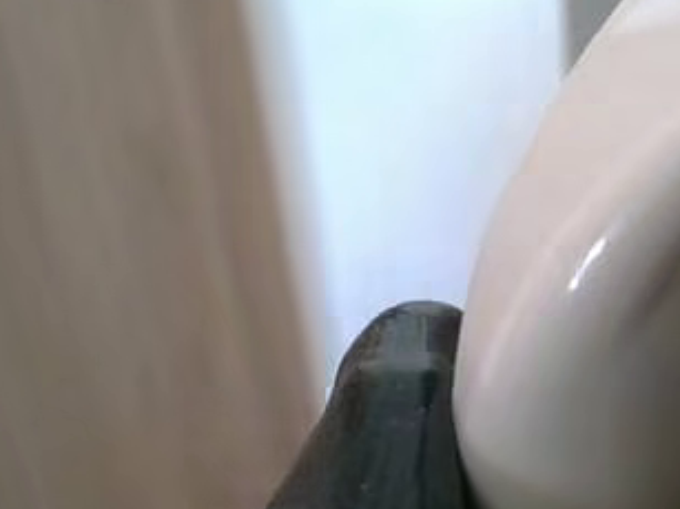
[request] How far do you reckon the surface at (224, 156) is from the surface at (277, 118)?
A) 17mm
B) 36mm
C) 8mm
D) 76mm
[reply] D) 76mm
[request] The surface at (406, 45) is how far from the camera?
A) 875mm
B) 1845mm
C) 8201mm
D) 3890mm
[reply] A) 875mm
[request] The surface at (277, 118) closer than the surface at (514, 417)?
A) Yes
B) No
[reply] B) No
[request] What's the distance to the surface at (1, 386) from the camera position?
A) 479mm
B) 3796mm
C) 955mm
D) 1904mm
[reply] C) 955mm
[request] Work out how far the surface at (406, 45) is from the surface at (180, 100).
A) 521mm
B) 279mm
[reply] B) 279mm
